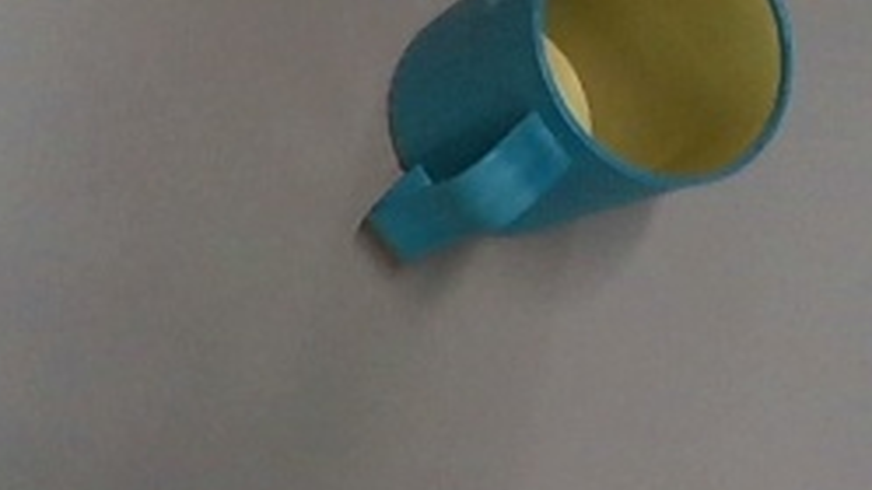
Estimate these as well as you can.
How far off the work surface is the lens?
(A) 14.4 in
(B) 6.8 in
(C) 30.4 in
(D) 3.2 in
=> A
